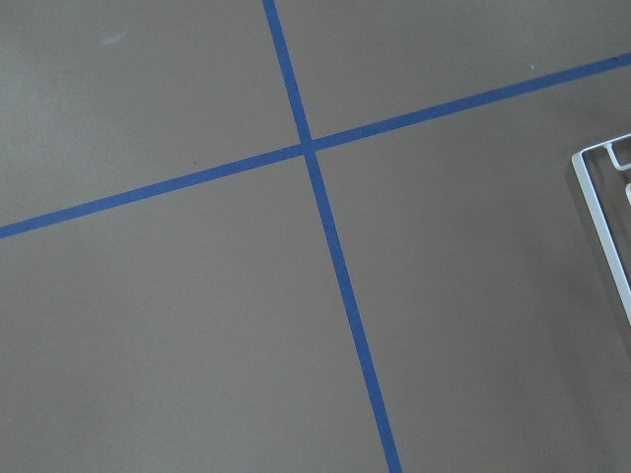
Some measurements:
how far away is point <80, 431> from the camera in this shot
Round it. 39 cm
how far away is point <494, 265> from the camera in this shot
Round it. 38 cm
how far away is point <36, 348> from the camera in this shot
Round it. 39 cm
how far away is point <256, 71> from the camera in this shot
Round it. 40 cm
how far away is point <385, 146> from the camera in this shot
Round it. 39 cm
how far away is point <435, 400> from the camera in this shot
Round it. 37 cm
